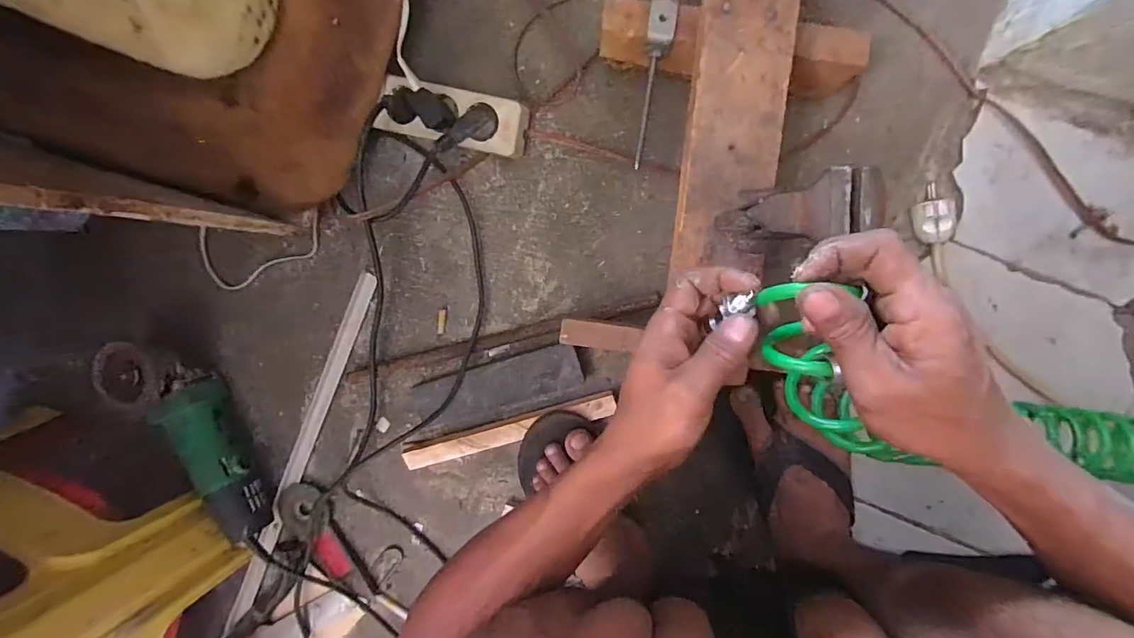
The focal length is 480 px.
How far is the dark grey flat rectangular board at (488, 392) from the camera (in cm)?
56.5
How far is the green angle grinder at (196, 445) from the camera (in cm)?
56.7
